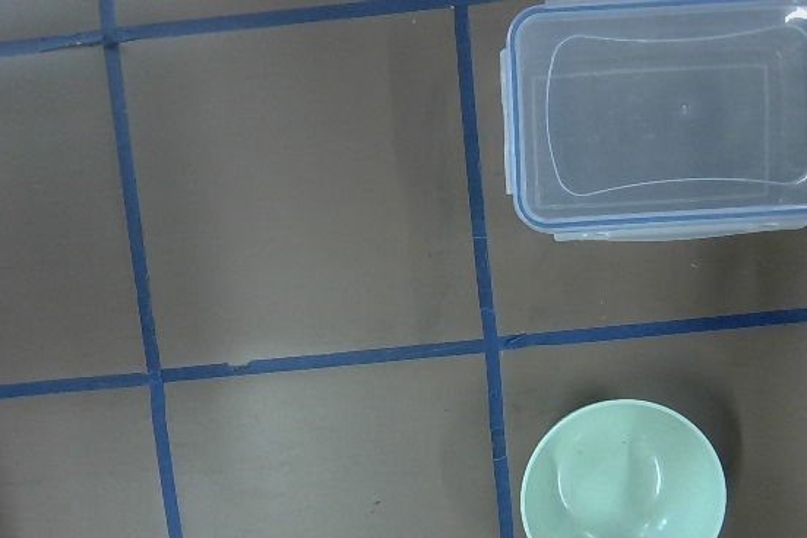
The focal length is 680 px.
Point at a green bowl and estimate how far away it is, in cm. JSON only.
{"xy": [623, 489], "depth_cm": 49.8}
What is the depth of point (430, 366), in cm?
49.4
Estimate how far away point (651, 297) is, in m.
0.487
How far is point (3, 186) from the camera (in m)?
0.484
